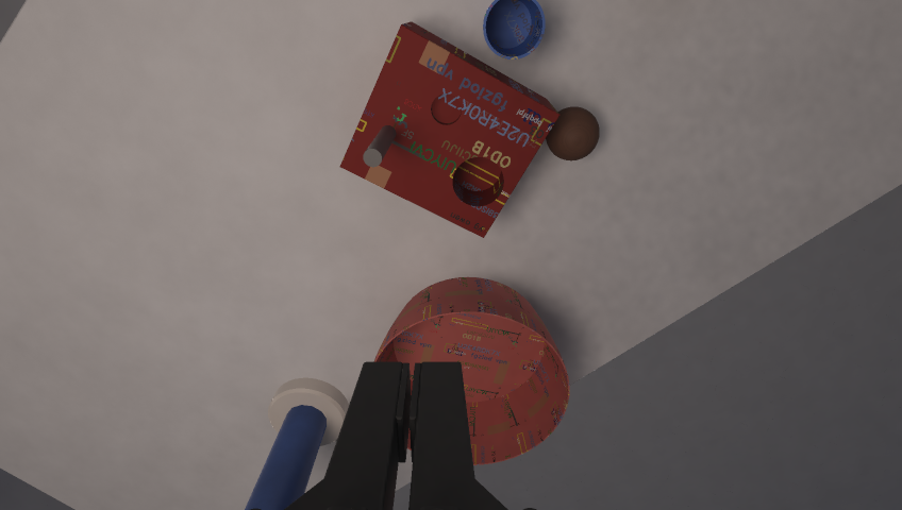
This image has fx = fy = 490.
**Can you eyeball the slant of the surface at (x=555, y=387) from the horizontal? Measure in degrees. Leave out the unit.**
82

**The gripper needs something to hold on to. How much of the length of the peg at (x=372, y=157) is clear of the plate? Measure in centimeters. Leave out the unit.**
7

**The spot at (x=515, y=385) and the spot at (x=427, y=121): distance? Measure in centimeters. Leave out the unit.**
32

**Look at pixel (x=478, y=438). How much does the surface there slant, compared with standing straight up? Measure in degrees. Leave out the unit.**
8

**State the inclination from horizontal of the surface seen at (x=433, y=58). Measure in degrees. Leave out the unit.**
0

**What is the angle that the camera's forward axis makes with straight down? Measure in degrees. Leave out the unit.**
27

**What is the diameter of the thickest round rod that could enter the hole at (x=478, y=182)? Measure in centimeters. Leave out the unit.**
4

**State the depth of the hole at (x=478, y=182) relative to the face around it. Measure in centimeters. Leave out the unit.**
4

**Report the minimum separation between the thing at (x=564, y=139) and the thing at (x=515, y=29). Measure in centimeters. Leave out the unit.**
6

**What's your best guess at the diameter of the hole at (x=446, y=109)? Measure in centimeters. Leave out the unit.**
2

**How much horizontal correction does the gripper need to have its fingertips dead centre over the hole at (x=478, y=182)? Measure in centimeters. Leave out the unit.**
4

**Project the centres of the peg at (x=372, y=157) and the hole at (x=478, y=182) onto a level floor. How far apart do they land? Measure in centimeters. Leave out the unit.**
8

